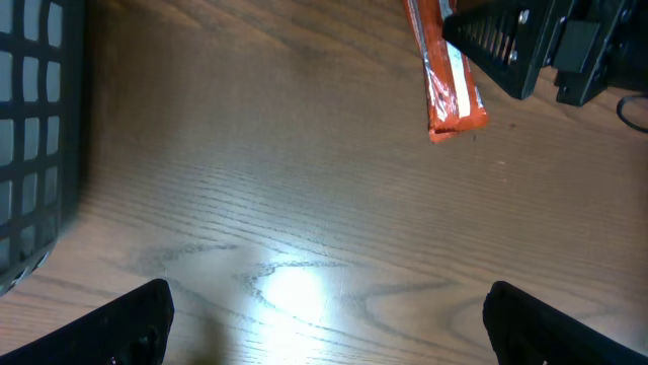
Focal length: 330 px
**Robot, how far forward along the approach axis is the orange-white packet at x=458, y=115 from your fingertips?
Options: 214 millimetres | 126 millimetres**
214 millimetres

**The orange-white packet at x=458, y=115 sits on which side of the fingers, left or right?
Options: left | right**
right

